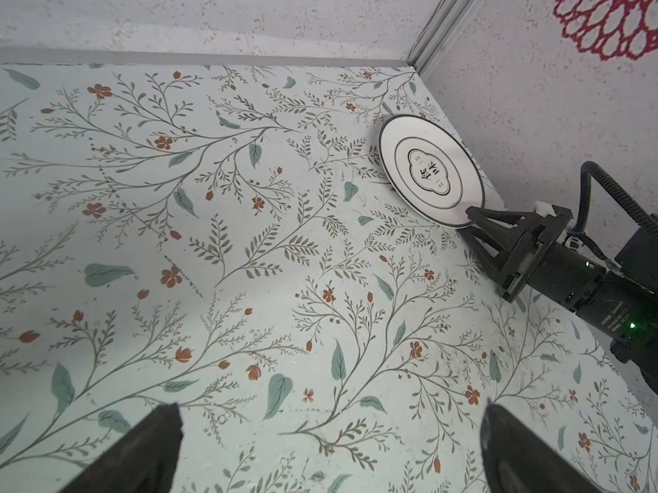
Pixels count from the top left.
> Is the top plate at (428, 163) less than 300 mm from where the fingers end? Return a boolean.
False
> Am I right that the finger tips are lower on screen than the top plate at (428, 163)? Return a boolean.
True
